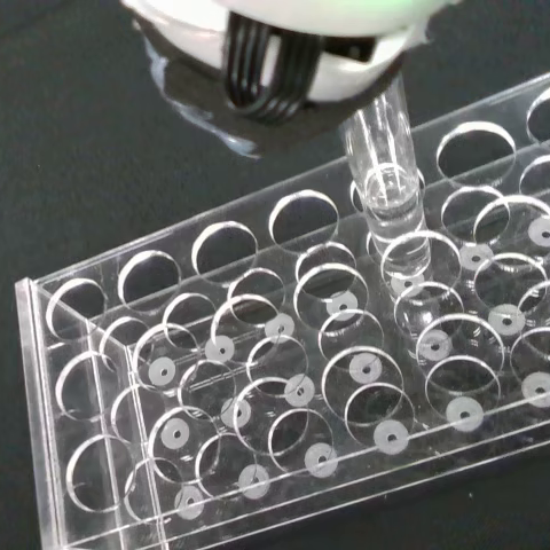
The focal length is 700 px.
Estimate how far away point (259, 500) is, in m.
0.234
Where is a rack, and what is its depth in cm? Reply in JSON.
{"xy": [301, 378], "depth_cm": 24.5}
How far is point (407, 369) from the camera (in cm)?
23.5
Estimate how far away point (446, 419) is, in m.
0.227
